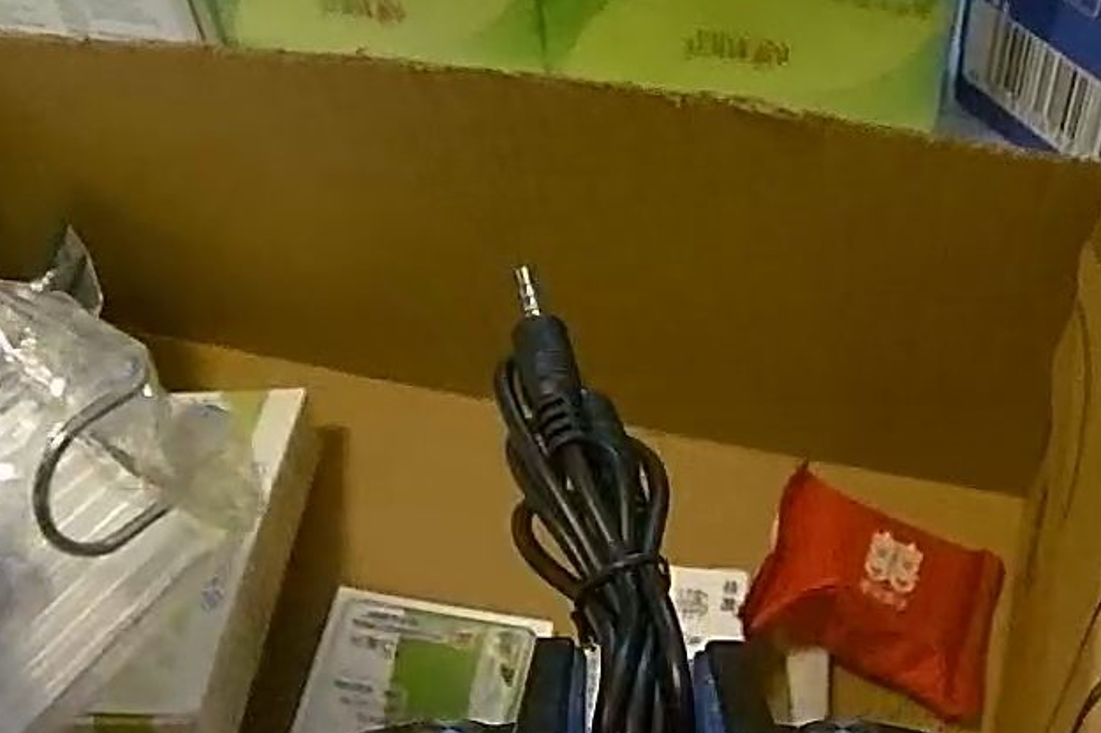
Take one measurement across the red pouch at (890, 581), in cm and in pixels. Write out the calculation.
Physical size ≈ 4.0 cm
Opposite edges: (849, 672), (916, 525)
Size in the image = √((916 - 849)² + (672 - 525)²) = 162 px
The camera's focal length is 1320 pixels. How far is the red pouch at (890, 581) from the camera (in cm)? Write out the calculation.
Distance = focal length · physical size / size in the image = 1320 · 4.0 / 162 = 32.6 cm
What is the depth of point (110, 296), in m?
0.390
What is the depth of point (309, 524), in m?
0.360
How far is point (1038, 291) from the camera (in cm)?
28.1
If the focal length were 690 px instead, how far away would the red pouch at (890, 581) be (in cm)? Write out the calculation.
Distance = focal length · physical size / size in the image = 690 · 4.0 / 162 = 17.0 cm
